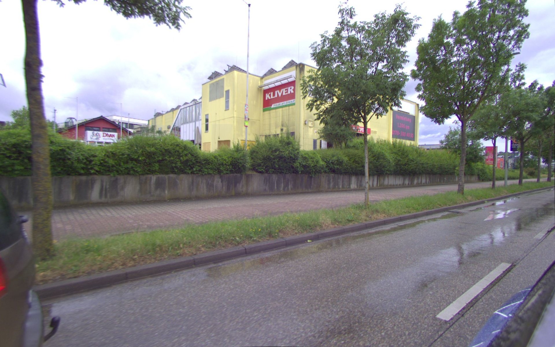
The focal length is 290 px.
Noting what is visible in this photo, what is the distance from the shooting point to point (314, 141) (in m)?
31.2

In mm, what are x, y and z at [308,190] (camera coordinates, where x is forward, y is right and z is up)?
(15798, 1930, -1100)

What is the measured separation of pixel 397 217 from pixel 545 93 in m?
21.9

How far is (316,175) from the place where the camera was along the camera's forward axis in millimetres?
16306

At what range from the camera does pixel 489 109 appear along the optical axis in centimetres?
1903

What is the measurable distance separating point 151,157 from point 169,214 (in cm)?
320

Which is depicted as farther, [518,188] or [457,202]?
[518,188]

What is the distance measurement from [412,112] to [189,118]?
34.7 meters

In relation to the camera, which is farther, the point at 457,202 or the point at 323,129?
the point at 323,129

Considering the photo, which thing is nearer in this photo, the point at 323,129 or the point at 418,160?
the point at 323,129

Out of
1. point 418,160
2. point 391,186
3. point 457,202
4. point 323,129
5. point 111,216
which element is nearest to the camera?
point 111,216

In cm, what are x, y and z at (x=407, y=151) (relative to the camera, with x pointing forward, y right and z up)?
(2224, 1039, 138)

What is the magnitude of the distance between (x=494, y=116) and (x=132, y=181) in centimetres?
2429

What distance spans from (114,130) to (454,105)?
51697 millimetres

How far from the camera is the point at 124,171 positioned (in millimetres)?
10013

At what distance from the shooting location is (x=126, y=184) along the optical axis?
10.0 metres

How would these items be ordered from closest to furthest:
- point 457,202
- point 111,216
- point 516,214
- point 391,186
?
1. point 111,216
2. point 516,214
3. point 457,202
4. point 391,186

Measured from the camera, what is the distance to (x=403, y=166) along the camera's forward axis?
2202 cm

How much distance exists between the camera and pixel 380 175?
20.8 meters

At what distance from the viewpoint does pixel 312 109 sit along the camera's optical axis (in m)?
10.4

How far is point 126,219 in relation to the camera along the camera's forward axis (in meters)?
7.30

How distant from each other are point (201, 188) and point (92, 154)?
400 centimetres

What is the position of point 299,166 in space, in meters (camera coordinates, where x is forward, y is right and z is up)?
(15.19, 1.36, 0.17)
